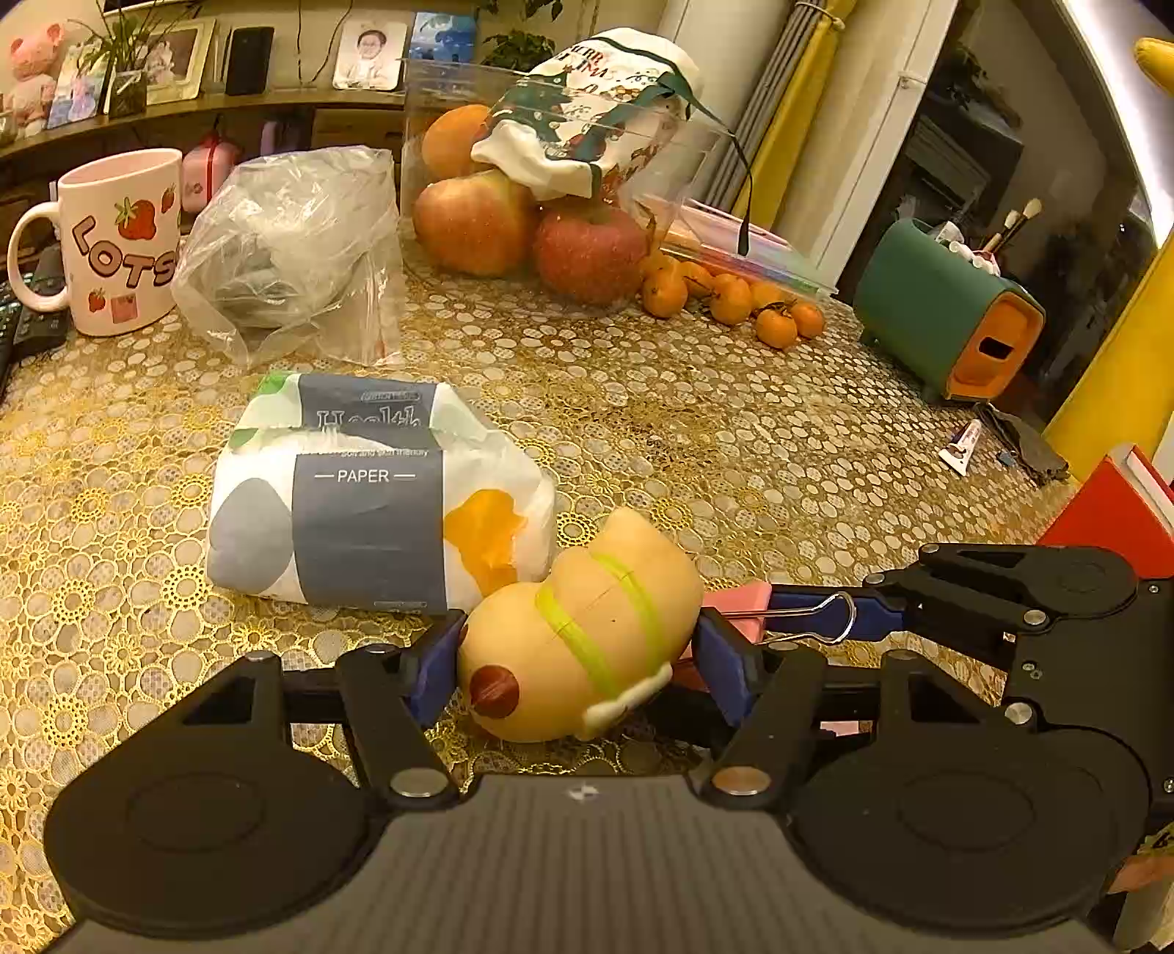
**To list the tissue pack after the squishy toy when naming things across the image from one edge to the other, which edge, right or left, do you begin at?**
Right

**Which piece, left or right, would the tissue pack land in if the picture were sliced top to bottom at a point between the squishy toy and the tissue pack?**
Left

